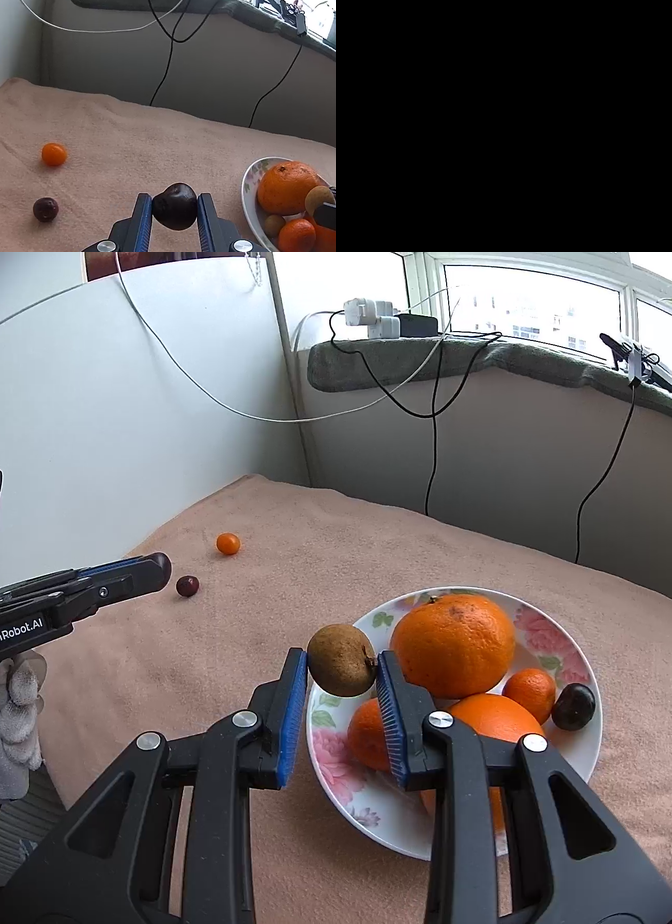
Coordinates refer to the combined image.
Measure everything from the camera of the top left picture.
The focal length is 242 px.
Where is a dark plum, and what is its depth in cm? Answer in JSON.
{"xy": [175, 207], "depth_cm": 11.7}
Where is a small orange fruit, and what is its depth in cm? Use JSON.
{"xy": [53, 154], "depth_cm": 23.2}
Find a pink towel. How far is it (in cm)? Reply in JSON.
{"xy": [101, 132], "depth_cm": 29.9}
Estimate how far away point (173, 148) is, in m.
0.316
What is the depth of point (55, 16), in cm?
39.9
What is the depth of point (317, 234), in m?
0.210
